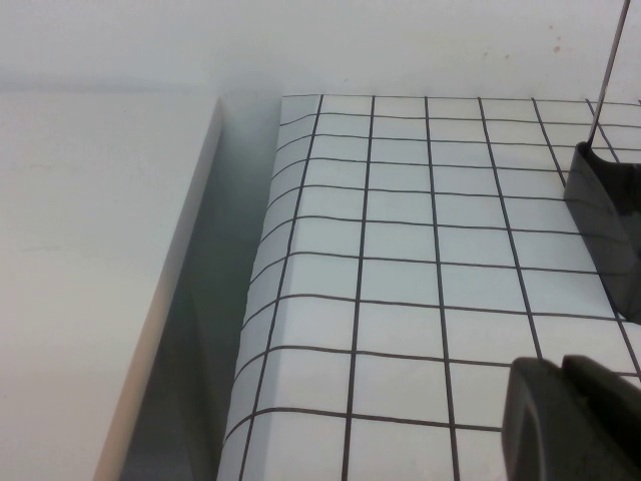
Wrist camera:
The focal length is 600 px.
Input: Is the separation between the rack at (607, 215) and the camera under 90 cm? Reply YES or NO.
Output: YES
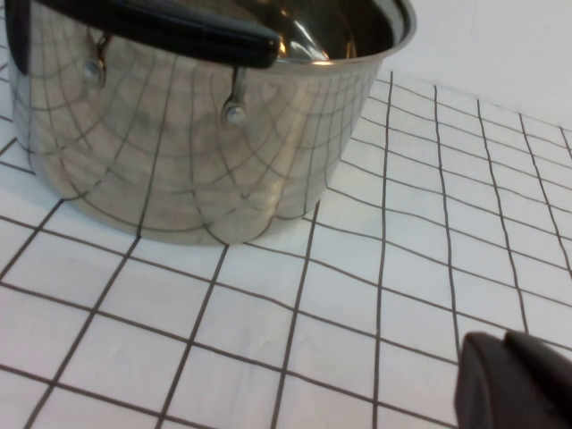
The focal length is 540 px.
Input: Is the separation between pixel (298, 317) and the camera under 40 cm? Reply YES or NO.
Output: YES
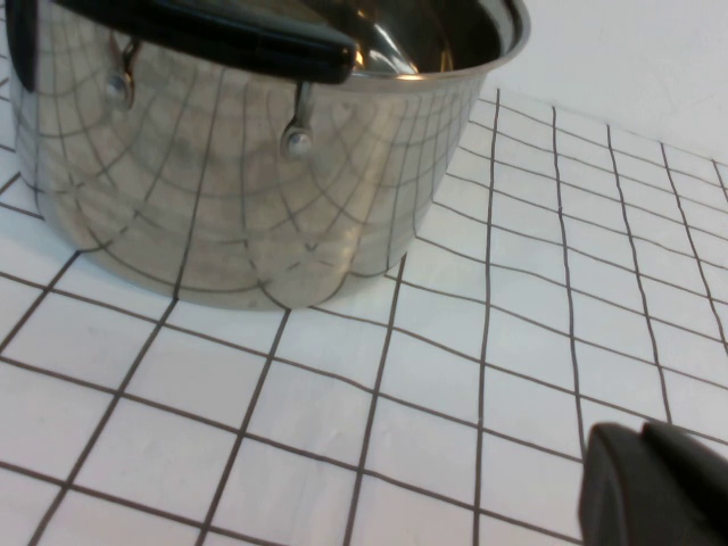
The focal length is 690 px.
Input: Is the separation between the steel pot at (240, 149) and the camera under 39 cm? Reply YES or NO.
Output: YES
